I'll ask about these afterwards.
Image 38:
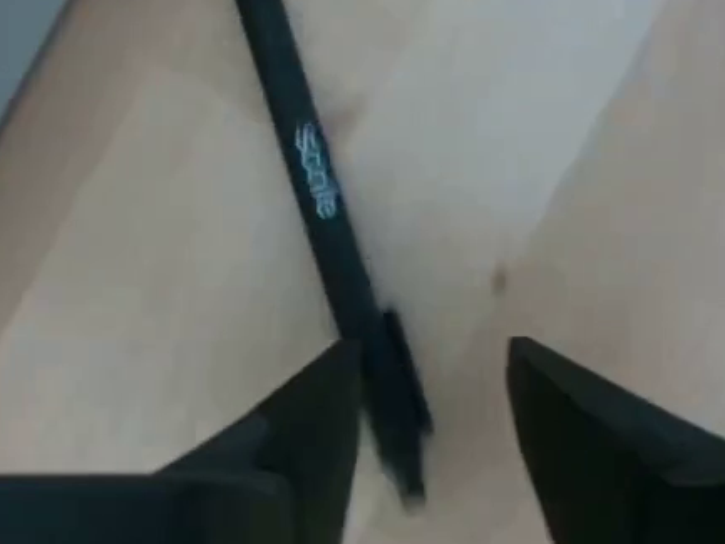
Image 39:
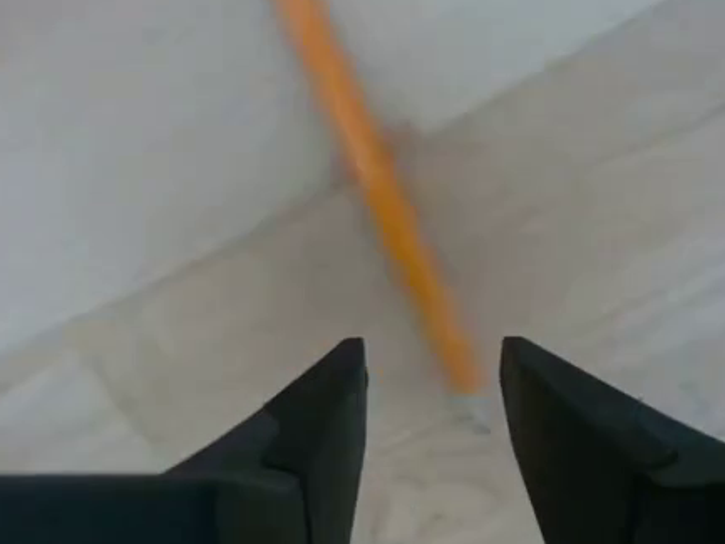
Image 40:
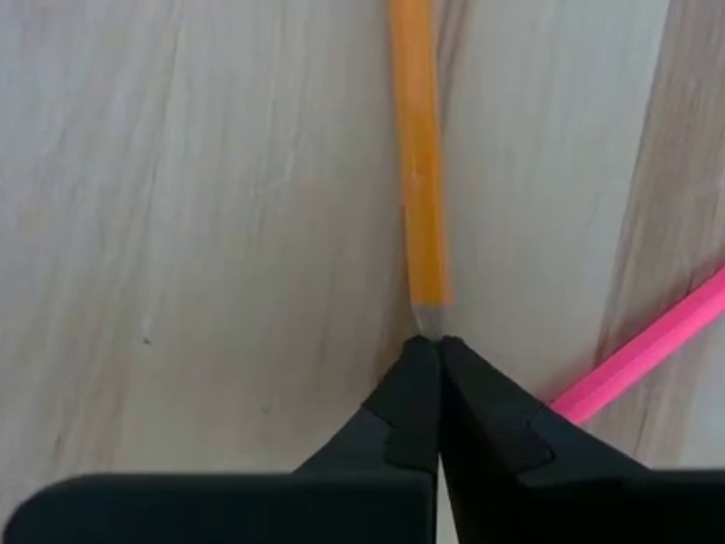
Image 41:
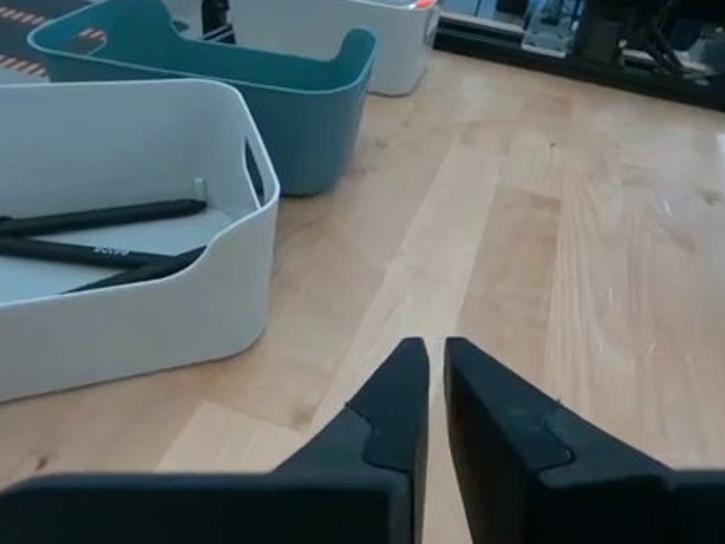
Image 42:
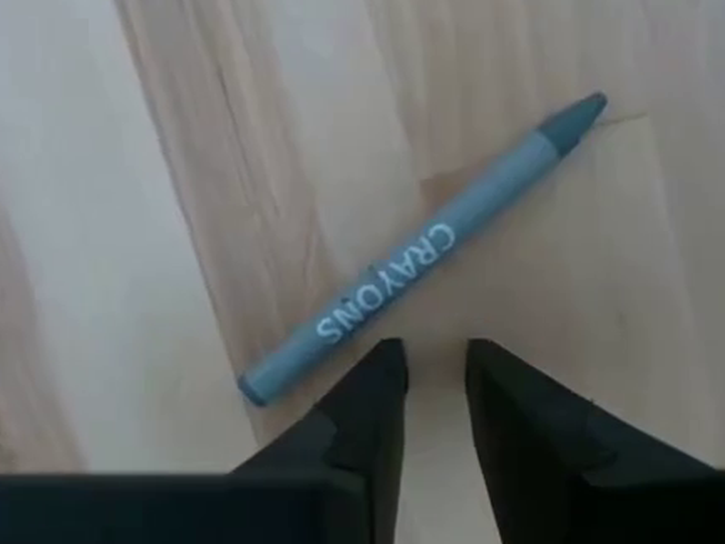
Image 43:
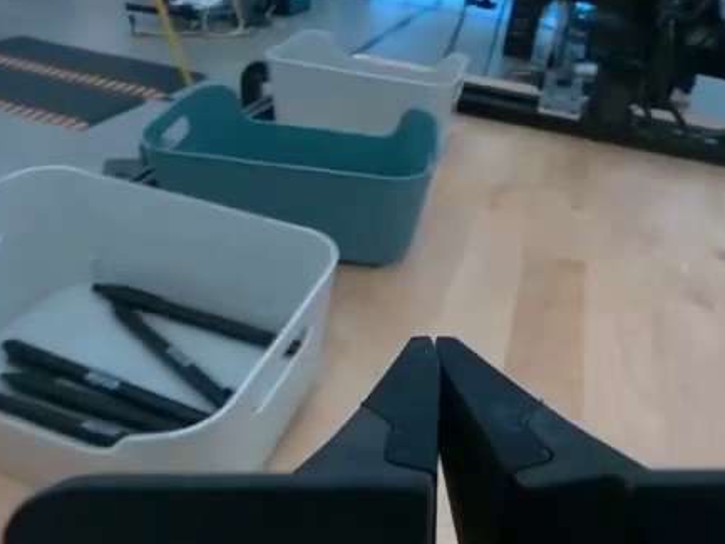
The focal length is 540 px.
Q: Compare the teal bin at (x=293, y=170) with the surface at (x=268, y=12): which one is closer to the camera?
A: The teal bin at (x=293, y=170)
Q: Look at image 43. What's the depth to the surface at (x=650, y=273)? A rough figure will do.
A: 411 mm
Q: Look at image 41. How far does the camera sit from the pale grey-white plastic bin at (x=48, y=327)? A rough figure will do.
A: 200 mm
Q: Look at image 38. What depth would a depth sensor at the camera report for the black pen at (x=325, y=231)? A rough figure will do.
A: 116 mm
